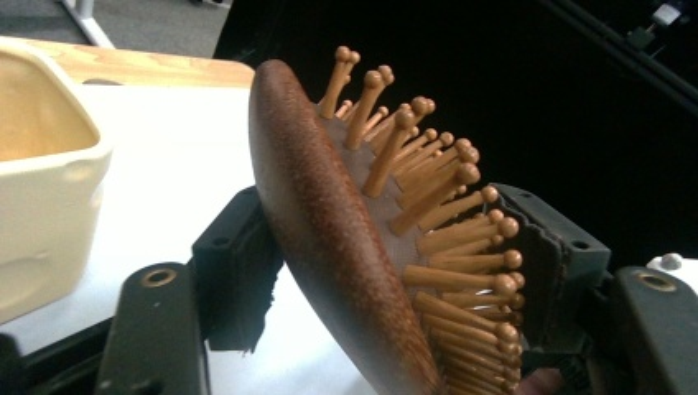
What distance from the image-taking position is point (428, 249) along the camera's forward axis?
0.275ft

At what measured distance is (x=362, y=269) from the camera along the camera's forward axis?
0.060 m

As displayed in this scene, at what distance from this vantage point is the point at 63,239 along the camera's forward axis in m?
0.158

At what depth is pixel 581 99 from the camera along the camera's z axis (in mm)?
889

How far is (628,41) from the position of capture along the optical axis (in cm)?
80.9

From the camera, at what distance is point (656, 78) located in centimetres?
79.6

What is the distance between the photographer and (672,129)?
0.804m

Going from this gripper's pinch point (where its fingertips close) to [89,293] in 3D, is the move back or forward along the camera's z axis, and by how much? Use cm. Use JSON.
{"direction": "forward", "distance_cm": 9.3}

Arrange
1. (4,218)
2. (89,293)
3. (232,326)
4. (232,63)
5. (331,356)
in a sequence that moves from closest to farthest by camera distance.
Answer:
(232,326), (4,218), (89,293), (331,356), (232,63)

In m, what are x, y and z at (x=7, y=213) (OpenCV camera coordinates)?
(-0.124, 0.006, 0.129)

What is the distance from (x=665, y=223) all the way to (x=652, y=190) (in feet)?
0.279

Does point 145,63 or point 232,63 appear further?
point 232,63

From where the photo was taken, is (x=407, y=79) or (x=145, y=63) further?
(x=407, y=79)

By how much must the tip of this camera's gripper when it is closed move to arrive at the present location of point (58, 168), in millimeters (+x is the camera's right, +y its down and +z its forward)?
(-117, -18, 17)

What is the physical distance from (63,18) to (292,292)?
5.549ft

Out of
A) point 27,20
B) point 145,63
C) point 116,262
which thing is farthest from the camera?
point 27,20

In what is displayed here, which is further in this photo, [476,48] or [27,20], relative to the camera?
[27,20]

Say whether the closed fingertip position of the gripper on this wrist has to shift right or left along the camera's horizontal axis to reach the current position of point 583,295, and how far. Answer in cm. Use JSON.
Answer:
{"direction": "right", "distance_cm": 4.2}

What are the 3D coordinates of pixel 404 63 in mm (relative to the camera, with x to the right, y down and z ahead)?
(177, -431, 1144)

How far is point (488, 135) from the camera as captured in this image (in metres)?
1.031

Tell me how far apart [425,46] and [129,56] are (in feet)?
2.925

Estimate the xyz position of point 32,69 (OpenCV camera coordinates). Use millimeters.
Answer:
(-146, -59, 163)

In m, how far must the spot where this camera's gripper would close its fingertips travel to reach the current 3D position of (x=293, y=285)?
0.196

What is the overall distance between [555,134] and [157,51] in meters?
1.571

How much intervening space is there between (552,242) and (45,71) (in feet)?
0.695

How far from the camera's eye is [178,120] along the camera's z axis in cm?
35.7
